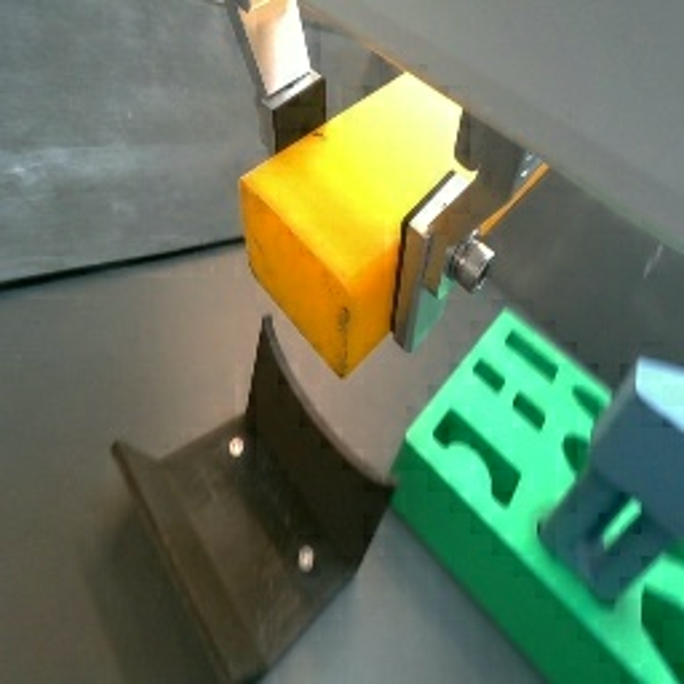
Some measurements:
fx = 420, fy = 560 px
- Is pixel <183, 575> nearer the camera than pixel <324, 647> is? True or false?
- True.
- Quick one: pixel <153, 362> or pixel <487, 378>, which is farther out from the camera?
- Pixel <487, 378> is the more distant one.
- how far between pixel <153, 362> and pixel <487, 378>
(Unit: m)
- Straight line: 0.287 meters.
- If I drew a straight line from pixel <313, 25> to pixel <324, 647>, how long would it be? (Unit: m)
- Estimated: 0.573 meters.
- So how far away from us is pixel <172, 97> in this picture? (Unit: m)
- 0.425 meters from the camera.
